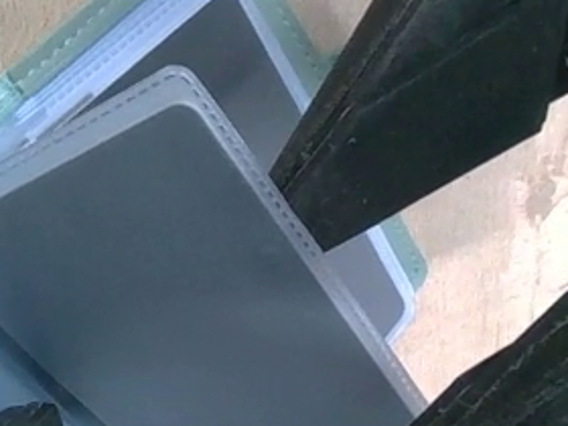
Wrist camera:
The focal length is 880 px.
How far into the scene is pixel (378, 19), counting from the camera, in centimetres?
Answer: 12.2 centimetres
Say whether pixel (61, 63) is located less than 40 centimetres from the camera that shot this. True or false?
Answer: true
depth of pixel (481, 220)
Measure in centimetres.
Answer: 24.2 centimetres
